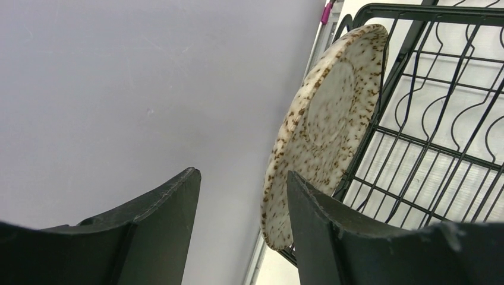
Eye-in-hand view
How far away from the fingertips is the speckled plate located at 326,122? Give it in cm.
Answer: 8.2 centimeters
Align with the dish rack located at 422,179: left or right?
Answer: Right
From the tips of the fingers, how far forward along the approach axis is the dish rack located at 422,179? Give it in cm.
Answer: 10.8 centimeters
